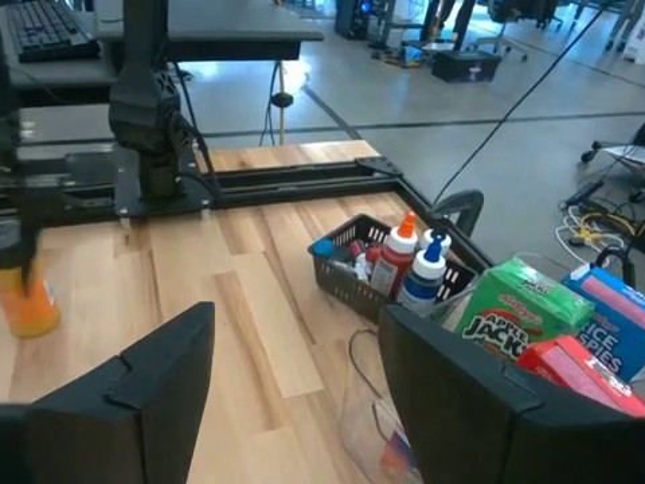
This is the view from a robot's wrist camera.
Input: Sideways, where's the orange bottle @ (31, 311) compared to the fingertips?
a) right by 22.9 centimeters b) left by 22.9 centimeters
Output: b
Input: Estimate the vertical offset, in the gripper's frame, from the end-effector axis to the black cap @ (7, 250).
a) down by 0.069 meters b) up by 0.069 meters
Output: a
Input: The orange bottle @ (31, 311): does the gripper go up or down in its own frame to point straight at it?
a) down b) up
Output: a
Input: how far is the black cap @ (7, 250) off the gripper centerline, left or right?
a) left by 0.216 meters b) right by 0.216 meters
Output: a
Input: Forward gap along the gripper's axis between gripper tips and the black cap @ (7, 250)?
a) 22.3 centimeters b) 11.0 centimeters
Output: a
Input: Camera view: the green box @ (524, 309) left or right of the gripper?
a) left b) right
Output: b
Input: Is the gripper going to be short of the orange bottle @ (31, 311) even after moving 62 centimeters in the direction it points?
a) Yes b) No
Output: b
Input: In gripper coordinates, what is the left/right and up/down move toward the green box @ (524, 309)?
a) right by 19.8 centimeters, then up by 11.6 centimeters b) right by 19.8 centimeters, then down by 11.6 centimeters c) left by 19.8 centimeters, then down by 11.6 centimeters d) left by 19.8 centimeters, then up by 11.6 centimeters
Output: b
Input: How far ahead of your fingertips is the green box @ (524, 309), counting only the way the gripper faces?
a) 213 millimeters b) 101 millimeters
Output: a
